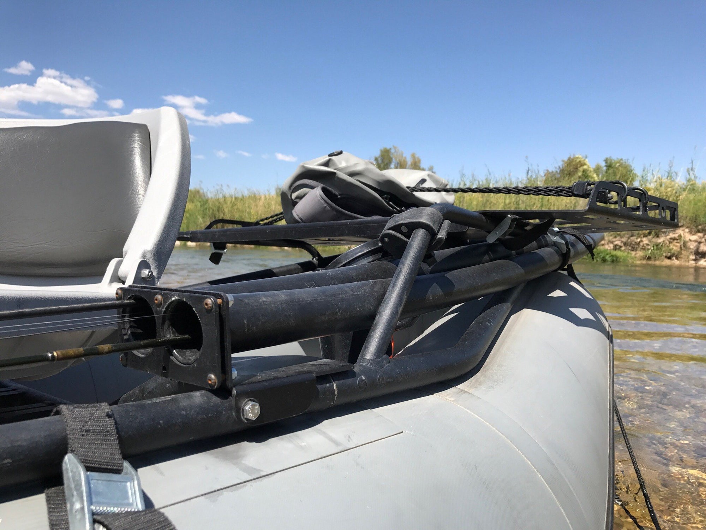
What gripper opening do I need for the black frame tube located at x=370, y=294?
Roughly 6 centimeters.
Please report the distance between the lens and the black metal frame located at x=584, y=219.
Roughly 144 centimeters.
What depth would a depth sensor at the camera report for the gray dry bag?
Roughly 161 centimeters.
